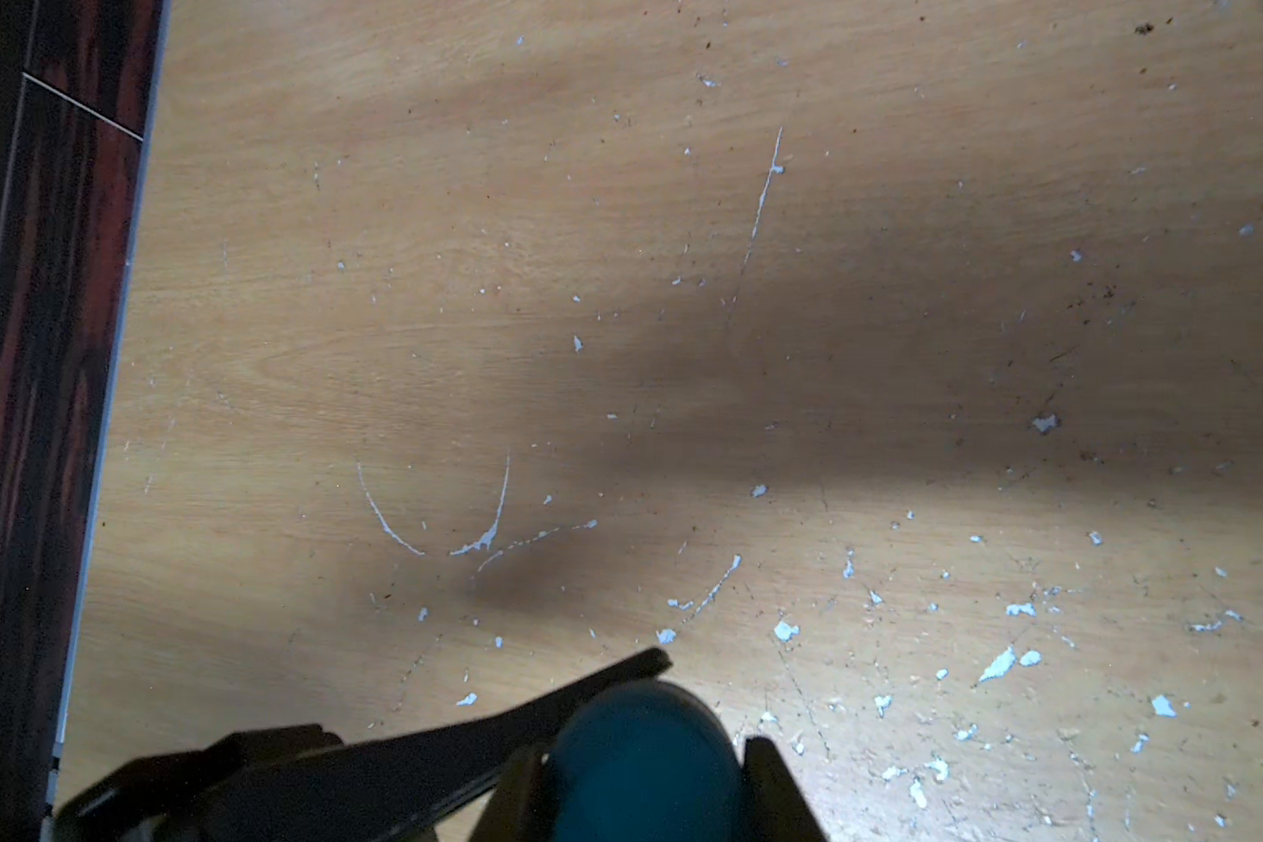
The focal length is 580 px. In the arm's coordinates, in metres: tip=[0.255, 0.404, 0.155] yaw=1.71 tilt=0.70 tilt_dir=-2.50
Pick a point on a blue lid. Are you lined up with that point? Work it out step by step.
Blue lid: at (644, 820)
Going straight down, the gripper lands at: (626, 777)
Error right in the image ≈ 0.007 m
Error up in the image ≈ -0.002 m
Image right, in the arm's axes = (cos(yaw), sin(yaw)) = (cos(1.71), sin(1.71)) = (-0.139, 0.990)
Image up, in the arm's axes = (-sin(yaw), cos(yaw)) = (-0.990, -0.139)
Move = error right × image right + error up × image up = 0.007 × (-0.139, 0.990) + (-0.002) × (-0.990, -0.139) = (0.001, 0.007) m
Goal = tip + move = (0.255, 0.404) + (0.001, 0.007) = (0.256, 0.411) m
Length of the move = √(0.001² + 0.007²) = 0.007 m
Lined up (within 0.02 m)? 0.007 < 0.02, so yes
